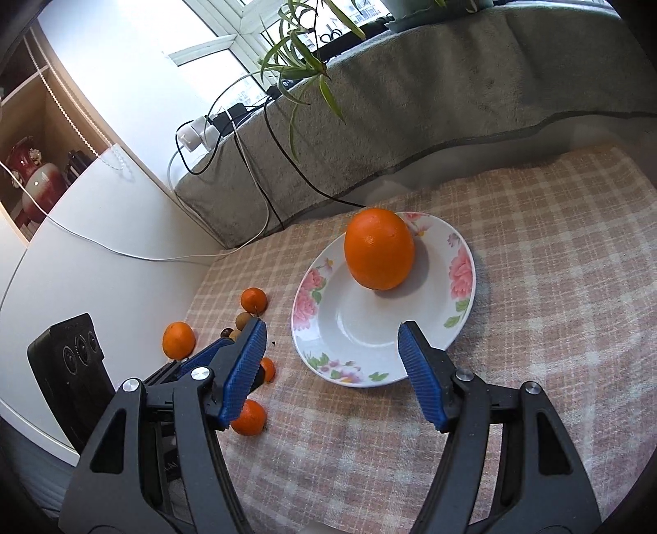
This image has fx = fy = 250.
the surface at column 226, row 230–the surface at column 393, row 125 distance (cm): 42.2
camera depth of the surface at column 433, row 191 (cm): 29.9
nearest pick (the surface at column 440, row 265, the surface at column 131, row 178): surface at column 440, row 265
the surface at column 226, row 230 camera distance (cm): 53.8
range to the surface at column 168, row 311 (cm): 45.7
